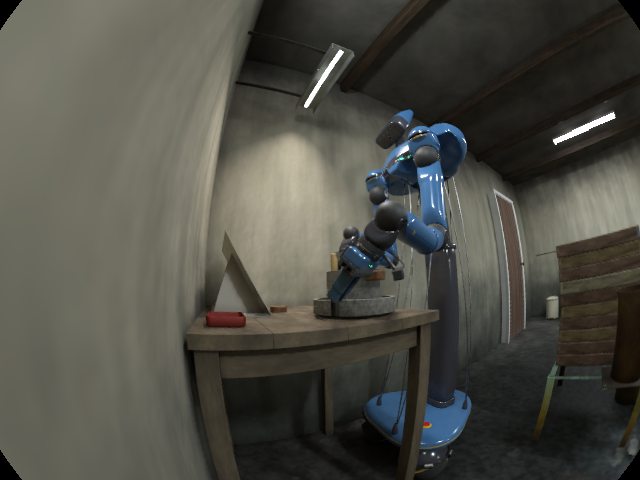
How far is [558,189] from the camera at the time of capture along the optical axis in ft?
8.157

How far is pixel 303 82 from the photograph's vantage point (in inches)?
60.65

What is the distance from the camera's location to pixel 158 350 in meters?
0.188

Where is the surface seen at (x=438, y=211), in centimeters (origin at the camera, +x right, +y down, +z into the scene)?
(40.1, -9.6, 70.6)

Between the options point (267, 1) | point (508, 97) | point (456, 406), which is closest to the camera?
point (456, 406)

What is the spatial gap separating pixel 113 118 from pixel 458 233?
2396mm

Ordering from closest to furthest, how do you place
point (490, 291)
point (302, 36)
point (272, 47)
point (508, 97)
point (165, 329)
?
point (165, 329) < point (302, 36) < point (272, 47) < point (508, 97) < point (490, 291)

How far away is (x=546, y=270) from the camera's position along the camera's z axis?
270.8cm

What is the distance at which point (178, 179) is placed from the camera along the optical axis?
27.7 centimetres

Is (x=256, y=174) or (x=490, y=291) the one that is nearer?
(x=256, y=174)

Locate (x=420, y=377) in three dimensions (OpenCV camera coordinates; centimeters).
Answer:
(30.0, 41.0, 55.8)

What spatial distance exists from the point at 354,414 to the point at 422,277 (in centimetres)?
110.1

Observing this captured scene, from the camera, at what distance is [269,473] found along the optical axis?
65.0 centimetres

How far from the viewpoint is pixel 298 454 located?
0.821 m

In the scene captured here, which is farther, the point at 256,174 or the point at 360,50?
the point at 360,50

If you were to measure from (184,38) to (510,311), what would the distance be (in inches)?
136.04

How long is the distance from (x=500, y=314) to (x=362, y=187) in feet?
8.108

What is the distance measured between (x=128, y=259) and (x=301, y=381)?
4.049 ft

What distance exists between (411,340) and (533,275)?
4420 millimetres

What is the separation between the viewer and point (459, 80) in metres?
1.465

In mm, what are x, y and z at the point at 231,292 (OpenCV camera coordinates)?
(-292, 173, 711)

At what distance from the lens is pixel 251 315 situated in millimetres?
669

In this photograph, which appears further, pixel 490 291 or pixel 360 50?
pixel 490 291
